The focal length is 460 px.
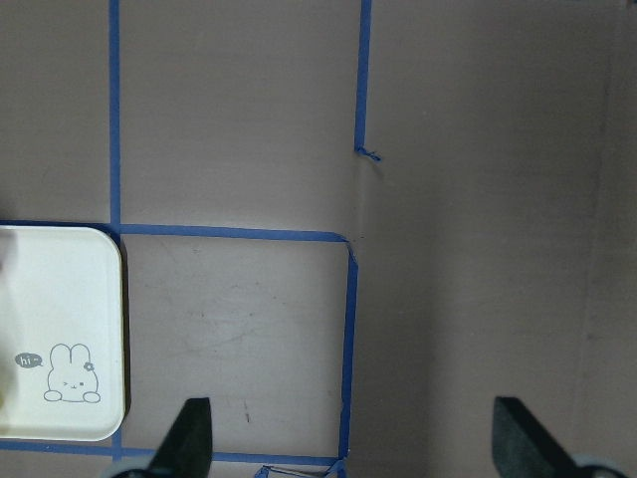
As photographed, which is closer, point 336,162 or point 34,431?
point 336,162

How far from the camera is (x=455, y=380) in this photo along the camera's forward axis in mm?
479

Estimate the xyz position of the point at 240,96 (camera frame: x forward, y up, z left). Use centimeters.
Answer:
(45.0, 14.1, 7.9)

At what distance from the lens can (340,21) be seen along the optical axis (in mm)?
440

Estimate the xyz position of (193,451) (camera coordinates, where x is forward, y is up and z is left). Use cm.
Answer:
(12.5, -5.7, 3.5)

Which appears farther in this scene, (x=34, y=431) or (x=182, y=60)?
(x=34, y=431)

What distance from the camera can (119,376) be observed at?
0.48 meters

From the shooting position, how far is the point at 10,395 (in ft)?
1.60

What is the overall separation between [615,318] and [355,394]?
277 mm

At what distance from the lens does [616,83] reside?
1.455ft

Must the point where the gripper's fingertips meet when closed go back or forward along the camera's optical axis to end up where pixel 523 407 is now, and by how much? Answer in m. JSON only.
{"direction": "back", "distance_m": 0.024}

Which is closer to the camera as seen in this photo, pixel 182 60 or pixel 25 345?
pixel 182 60

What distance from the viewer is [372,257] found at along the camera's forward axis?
0.47 m

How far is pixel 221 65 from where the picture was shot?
0.45m

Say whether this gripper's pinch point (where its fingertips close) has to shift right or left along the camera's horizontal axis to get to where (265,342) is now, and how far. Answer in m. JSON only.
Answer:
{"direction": "left", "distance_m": 0.070}

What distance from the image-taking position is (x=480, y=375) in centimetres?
47.8

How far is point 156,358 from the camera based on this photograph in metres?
0.48

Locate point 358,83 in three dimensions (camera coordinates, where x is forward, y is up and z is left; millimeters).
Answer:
(447, 153, -36)

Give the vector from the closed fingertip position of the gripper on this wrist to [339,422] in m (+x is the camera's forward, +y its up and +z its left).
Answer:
(0.326, -0.134, -0.007)

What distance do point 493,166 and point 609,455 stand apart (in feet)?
1.09

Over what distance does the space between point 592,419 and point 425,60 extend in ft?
1.34

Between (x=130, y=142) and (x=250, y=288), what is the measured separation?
0.19 metres

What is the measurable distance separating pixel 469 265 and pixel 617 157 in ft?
0.58

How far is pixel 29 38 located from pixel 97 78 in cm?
7.5

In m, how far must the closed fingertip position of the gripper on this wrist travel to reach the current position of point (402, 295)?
0.32
